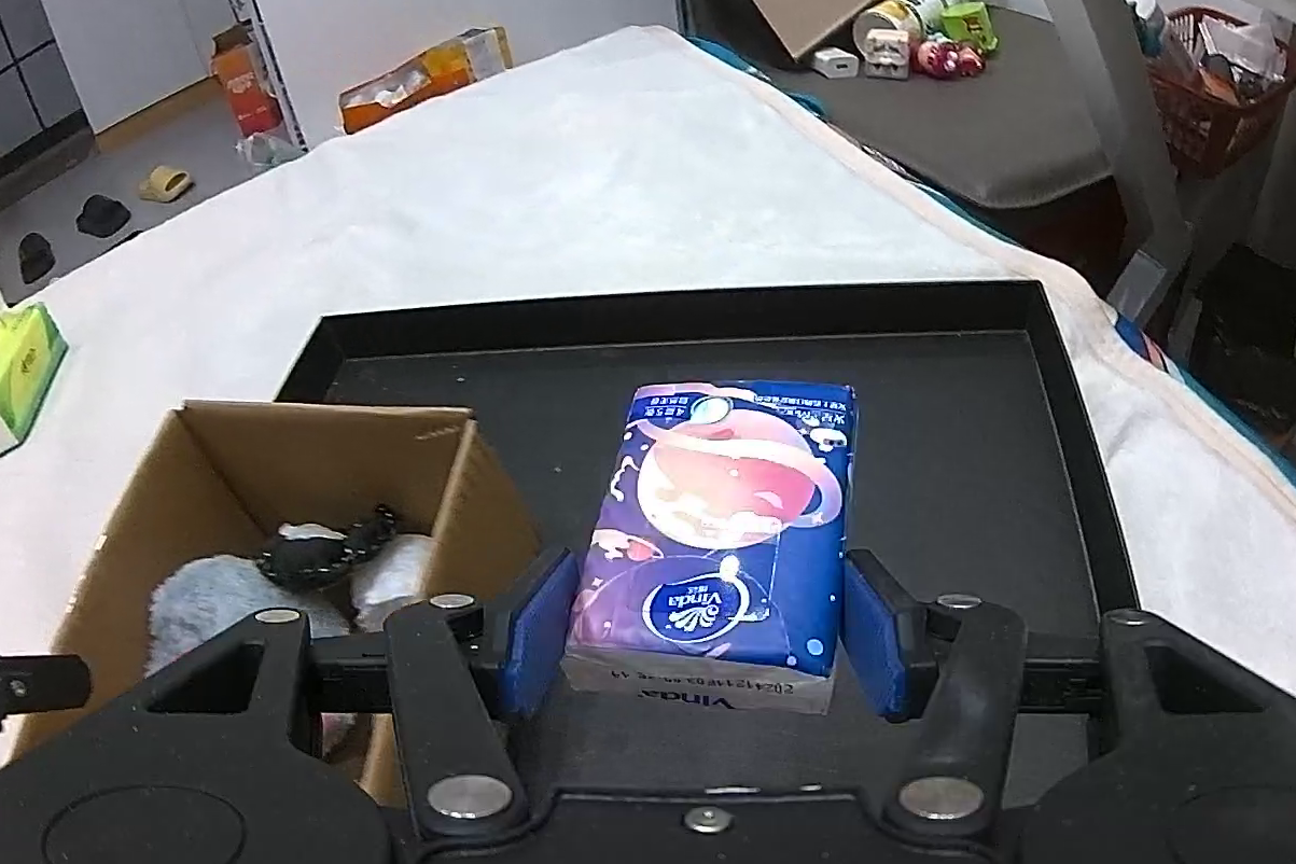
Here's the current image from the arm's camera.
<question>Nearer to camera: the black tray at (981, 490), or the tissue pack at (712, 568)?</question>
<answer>The tissue pack.</answer>
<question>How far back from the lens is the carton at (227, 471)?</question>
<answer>About 31.8cm.</answer>
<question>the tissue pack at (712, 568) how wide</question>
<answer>About 4.2cm.</answer>
